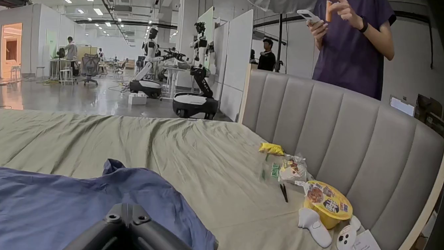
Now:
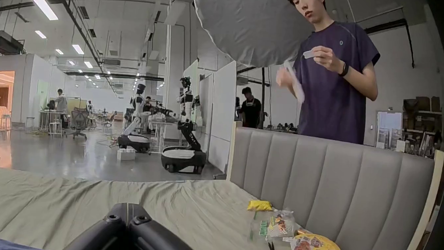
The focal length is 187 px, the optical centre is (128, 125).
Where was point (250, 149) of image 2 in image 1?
[264, 93]
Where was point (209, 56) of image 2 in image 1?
[225, 6]
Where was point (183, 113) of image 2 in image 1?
[196, 59]
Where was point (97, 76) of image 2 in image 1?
[107, 23]
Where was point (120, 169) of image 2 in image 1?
[131, 112]
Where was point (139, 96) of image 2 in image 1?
[151, 40]
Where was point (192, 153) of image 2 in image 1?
[204, 100]
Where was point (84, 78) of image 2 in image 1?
[94, 26]
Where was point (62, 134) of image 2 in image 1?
[73, 81]
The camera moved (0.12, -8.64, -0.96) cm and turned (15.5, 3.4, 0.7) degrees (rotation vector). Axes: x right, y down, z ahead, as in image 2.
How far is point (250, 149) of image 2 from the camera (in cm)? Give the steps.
In image 1: (264, 93)
Lens distortion: too large to triangulate
Depth ≈ 88.7 cm
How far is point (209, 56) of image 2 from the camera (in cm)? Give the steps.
In image 1: (225, 6)
Lens distortion: too large to triangulate
Depth ≈ 715.5 cm
